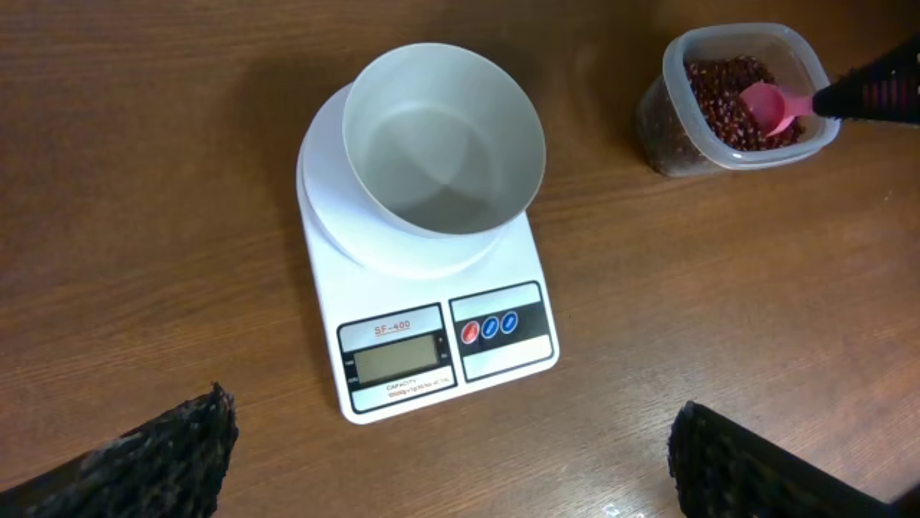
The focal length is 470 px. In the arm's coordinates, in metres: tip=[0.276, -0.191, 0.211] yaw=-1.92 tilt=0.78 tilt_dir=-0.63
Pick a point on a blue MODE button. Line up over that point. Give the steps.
Blue MODE button: pixel (509, 321)
Spot straight below the gripper: (366, 405)
Error right in the picture ~ 0.092 m
Error up in the picture ~ 0.056 m
Picture right, in the arm's axes = (cos(yaw), sin(yaw)) = (cos(-1.92), sin(-1.92)) = (-0.342, -0.940)
Picture up, in the arm's axes = (-sin(yaw), cos(yaw)) = (0.940, -0.342)
Move = error right * picture right + error up * picture up = 0.092 * (-0.342, -0.940) + 0.056 * (0.940, -0.342) = (0.021, -0.106) m
Goal = tip + move = (0.276, -0.191) + (0.021, -0.106) = (0.297, -0.297) m
Length of the move = sqrt(0.021**2 + (-0.106)**2) = 0.108 m
Lined up before moving (within 0.02 m)? 0.108 >= 0.02, so no
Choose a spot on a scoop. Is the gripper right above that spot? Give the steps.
Scoop: pixel (774, 107)
Spot straight below the gripper: (366, 405)
Error right in the picture ~ 0.314 m
Error up in the picture ~ 0.240 m
Picture right, in the arm's axes = (cos(yaw), sin(yaw)) = (cos(-1.92), sin(-1.92)) = (-0.342, -0.940)
Picture up, in the arm's axes = (-sin(yaw), cos(yaw)) = (0.940, -0.342)
Move = error right * picture right + error up * picture up = 0.314 * (-0.342, -0.940) + 0.240 * (0.940, -0.342) = (0.118, -0.377) m
Goal = tip + move = (0.276, -0.191) + (0.118, -0.377) = (0.394, -0.568) m
Length of the move = sqrt(0.118**2 + (-0.377)**2) = 0.395 m
Lined up (within 0.02 m)? 0.395 >= 0.02, so no
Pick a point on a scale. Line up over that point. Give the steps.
Scale: pixel (439, 324)
Spot straight below the gripper: (366, 405)
Error right in the picture ~ 0.043 m
Error up in the picture ~ 0.052 m
Picture right, in the arm's axes = (cos(yaw), sin(yaw)) = (cos(-1.92), sin(-1.92)) = (-0.342, -0.940)
Picture up, in the arm's axes = (-sin(yaw), cos(yaw)) = (0.940, -0.342)
Move = error right * picture right + error up * picture up = 0.043 * (-0.342, -0.940) + 0.052 * (0.940, -0.342) = (0.034, -0.058) m
Goal = tip + move = (0.276, -0.191) + (0.034, -0.058) = (0.310, -0.249) m
Length of the move = sqrt(0.034**2 + (-0.058)**2) = 0.067 m
Lined up before moving (within 0.02 m)? 0.067 >= 0.02, so no
